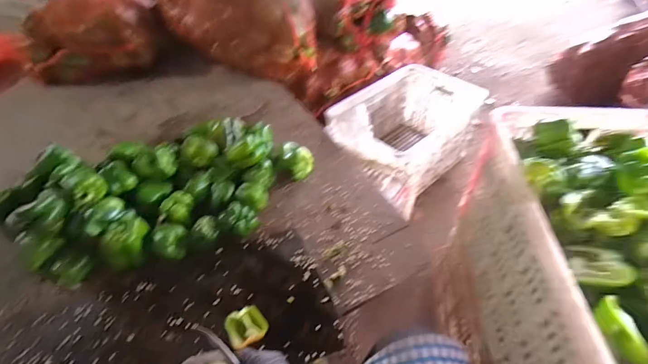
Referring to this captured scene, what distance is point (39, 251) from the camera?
0.628m

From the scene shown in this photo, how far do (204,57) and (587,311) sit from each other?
127.8 centimetres

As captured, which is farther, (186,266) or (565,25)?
(565,25)

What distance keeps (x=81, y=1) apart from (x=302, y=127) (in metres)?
1.038

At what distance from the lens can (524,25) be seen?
208.2cm

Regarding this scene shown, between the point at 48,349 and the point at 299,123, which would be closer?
the point at 48,349

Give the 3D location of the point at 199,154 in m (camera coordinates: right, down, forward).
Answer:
(-0.289, -0.065, 0.779)

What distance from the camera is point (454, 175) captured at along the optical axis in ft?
4.337

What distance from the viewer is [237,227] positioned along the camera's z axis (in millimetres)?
685

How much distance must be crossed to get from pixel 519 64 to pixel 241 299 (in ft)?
6.508

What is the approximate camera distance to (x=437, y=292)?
92.3 centimetres

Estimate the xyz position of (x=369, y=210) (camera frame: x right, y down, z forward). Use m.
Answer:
(0.104, 0.066, 0.763)

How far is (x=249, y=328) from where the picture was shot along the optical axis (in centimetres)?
55.0

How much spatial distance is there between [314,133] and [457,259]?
0.516m

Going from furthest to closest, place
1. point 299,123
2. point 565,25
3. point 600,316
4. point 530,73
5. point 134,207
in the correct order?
point 565,25 > point 530,73 > point 299,123 > point 134,207 > point 600,316

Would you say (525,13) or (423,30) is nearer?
(423,30)

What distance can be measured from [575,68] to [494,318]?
1.404 meters

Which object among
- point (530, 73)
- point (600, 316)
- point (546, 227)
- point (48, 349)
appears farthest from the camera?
point (530, 73)

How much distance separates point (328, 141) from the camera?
3.155 feet

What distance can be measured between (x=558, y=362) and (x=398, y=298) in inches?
20.20

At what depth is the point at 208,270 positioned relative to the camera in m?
0.654

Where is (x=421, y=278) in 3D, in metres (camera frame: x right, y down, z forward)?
(0.273, 0.270, 0.940)

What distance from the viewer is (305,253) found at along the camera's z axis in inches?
26.91
